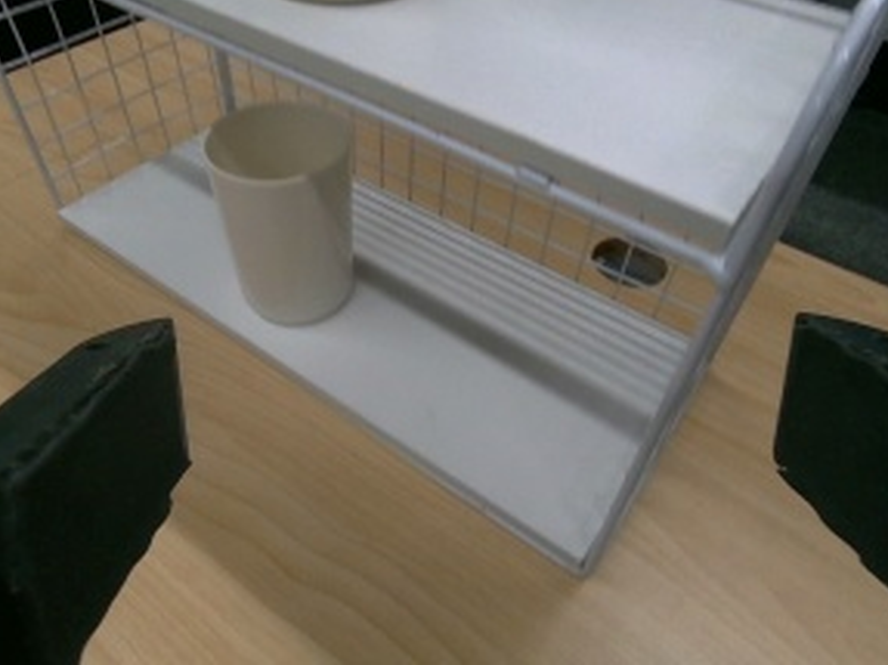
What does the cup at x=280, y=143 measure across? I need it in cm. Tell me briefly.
roughly 6.1 cm
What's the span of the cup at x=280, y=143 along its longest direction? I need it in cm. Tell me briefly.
About 11.7 cm.
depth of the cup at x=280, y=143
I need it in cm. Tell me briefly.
Roughly 35.9 cm from the viewpoint.
